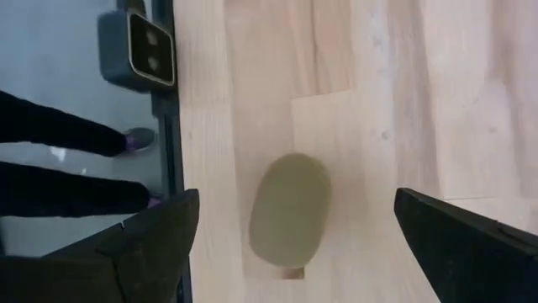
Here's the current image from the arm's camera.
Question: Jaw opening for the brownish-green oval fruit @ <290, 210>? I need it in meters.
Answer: 0.043

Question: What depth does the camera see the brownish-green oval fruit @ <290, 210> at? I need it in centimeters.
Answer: 15.6

